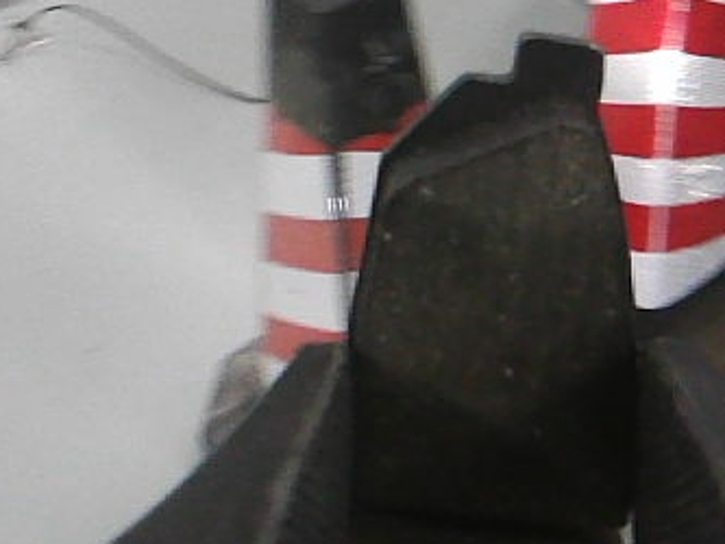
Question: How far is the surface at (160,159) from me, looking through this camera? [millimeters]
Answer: 1742

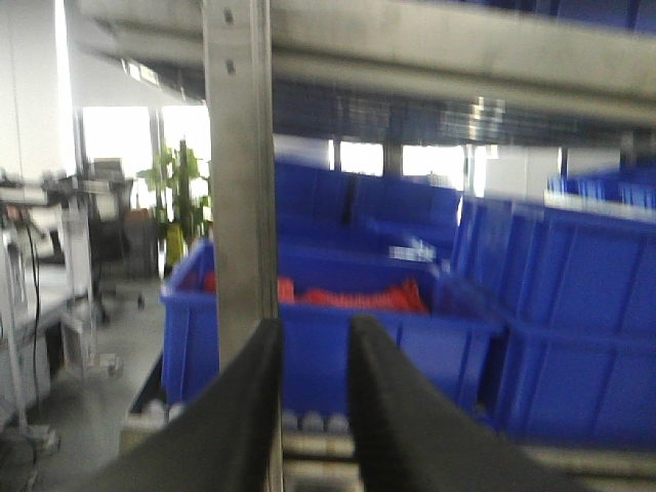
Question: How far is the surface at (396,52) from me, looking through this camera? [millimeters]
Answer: 533

